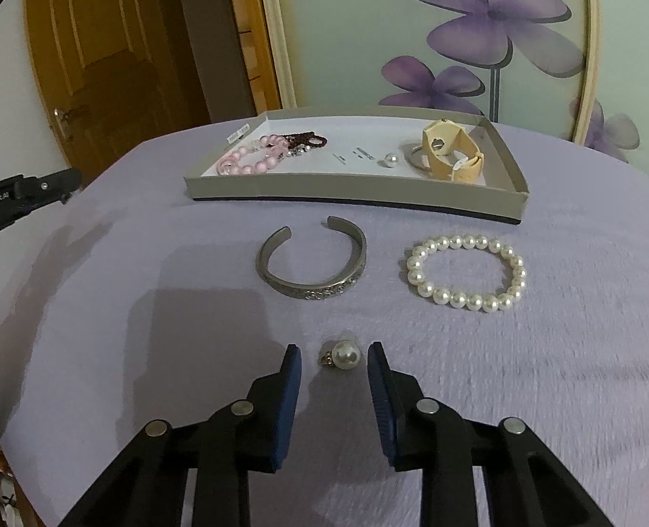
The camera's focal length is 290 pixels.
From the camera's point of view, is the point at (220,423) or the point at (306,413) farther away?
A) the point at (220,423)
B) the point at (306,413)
B
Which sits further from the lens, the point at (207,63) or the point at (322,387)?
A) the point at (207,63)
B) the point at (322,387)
A
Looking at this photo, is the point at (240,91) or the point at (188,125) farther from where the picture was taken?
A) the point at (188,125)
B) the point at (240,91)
B
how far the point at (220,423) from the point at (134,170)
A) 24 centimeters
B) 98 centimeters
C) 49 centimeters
C
